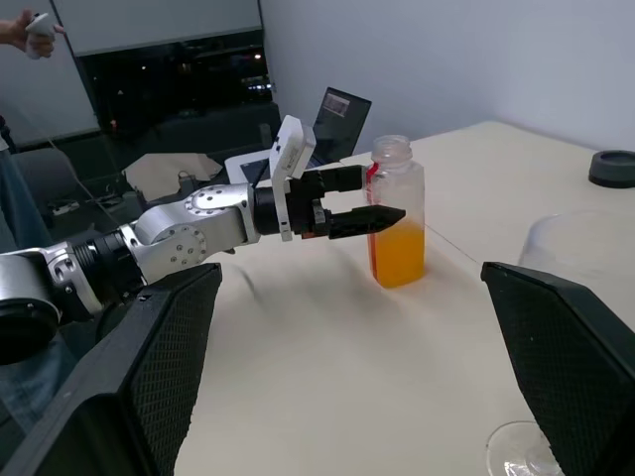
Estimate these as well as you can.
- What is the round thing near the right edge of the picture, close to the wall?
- It is a black, round, flat object that looks like a lid or cap.
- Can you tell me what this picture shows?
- A robot arm with a black gripper is at a clear bottle of orange liquid on a pale table, seen from between two dark gripper fingers.
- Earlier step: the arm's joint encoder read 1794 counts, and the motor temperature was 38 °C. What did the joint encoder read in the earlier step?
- 1794 counts
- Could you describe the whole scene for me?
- A white and black robot arm reaches in from the left over a pale table, with its gripper at a clear bottle partly filled with orange liquid. An open laptop sits behind it, and clear containers and a round black object are on the right. Part of a person is visible at the left edge, and there is a dark window or screen in the background.
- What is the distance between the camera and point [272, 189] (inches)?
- 14.3 inches or so.
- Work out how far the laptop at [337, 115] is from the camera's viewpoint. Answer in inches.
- Roughly 38.9 inches from the viewpoint.
